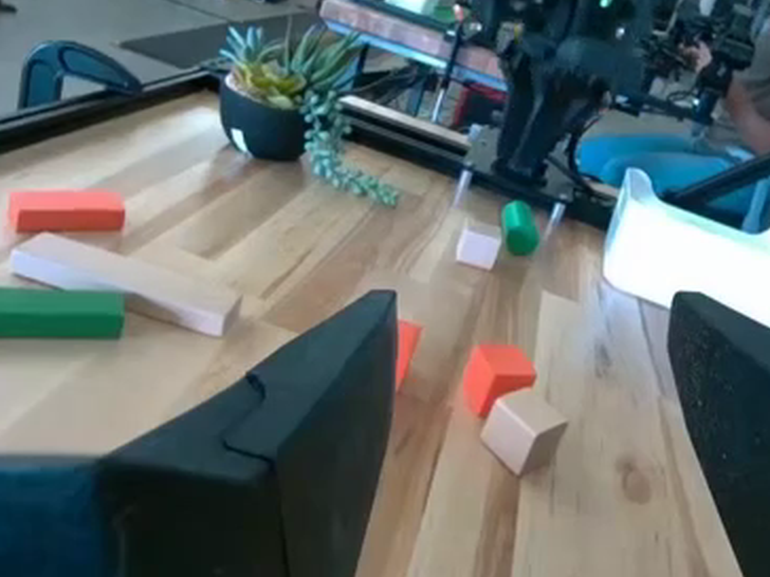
Q1. Exceeds 9 cm in width: the tan cube @ x=525, y=425?
[1] Yes
[2] No
A1. 2

Q2. What's the depth to the tan cube @ x=525, y=425?
[1] 71 cm
[2] 18 cm
[3] 35 cm
[4] 141 cm
A2. 3

